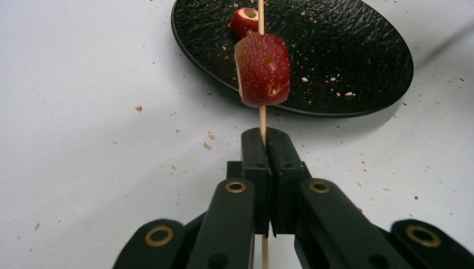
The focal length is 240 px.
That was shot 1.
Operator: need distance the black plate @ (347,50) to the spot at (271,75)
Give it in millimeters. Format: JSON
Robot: {"answer_mm": 178}
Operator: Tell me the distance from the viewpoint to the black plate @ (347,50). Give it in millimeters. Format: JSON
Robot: {"answer_mm": 221}
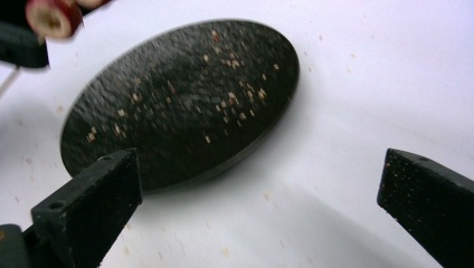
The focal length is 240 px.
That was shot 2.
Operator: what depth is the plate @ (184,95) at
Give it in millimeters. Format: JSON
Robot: {"answer_mm": 217}
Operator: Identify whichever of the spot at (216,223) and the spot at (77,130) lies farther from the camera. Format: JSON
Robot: {"answer": "spot at (77,130)"}
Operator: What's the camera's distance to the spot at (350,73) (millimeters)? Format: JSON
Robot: {"answer_mm": 195}
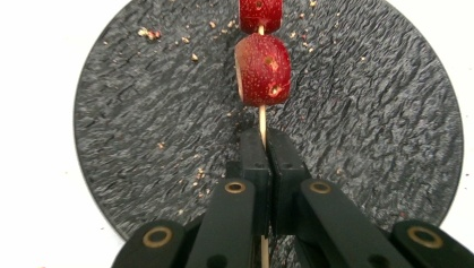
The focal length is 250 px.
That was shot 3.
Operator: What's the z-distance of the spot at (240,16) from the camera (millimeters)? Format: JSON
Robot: {"answer_mm": 110}
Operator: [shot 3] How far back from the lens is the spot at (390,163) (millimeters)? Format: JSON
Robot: {"answer_mm": 130}
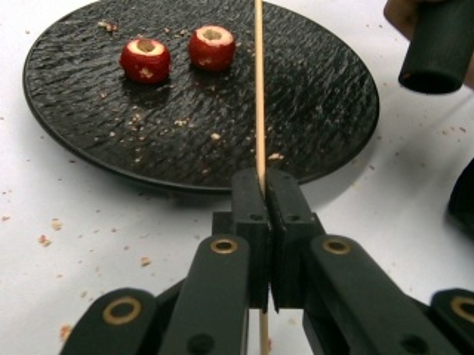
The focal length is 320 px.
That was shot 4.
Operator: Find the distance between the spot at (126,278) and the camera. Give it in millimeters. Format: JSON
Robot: {"answer_mm": 127}
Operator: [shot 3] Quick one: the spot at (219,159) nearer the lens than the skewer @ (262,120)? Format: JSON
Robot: {"answer": false}
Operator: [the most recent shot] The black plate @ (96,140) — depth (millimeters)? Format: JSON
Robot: {"answer_mm": 146}
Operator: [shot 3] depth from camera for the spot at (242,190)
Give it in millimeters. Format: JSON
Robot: {"answer_mm": 71}
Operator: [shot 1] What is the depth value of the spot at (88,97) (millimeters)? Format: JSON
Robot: {"answer_mm": 165}
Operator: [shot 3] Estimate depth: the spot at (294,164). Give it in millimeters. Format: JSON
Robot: {"answer_mm": 79}
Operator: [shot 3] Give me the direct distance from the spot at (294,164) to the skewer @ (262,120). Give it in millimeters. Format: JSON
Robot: {"answer_mm": 28}
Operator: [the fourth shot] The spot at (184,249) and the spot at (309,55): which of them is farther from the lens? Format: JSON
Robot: {"answer": "spot at (309,55)"}
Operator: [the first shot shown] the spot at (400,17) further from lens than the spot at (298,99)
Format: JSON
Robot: {"answer": true}
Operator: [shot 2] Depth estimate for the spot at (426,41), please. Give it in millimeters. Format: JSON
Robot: {"answer_mm": 195}
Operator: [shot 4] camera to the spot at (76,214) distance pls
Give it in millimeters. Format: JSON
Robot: {"answer_mm": 143}
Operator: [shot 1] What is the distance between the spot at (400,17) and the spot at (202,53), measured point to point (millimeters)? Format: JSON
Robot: {"answer_mm": 274}
